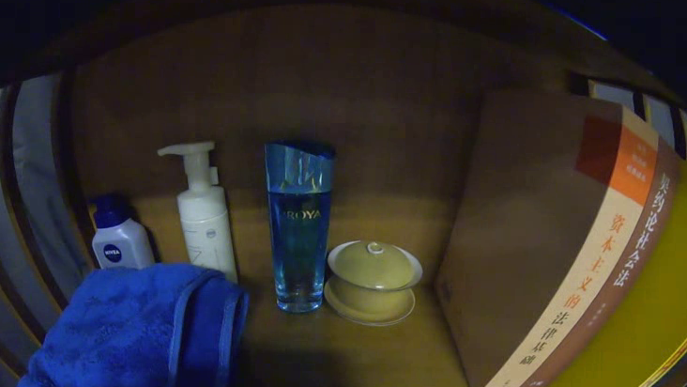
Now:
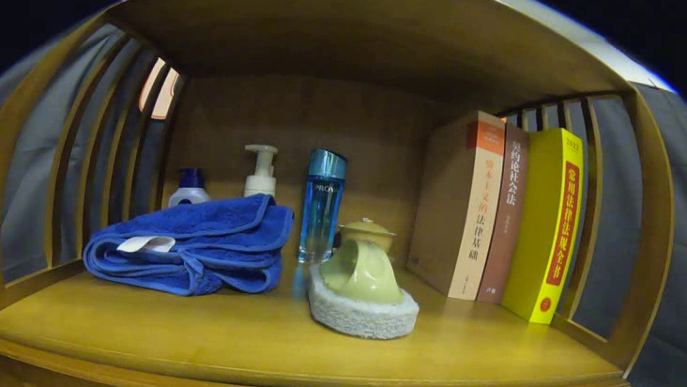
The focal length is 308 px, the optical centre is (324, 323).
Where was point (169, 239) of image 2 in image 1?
out of view
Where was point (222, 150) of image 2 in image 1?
[140, 153]
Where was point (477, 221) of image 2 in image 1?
[554, 320]
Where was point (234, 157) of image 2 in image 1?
[158, 160]
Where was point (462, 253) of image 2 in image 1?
[514, 357]
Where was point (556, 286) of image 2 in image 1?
out of view
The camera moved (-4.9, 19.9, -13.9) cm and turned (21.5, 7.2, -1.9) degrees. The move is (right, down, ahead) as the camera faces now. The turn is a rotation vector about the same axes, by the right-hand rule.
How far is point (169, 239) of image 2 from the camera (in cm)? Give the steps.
In image 1: out of view, so can't triangulate
Estimated depth ≈ 22.4 cm
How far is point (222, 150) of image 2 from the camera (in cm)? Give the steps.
In image 1: (140, 153)
Lens distortion: too large to triangulate
Estimated depth ≈ 39.0 cm
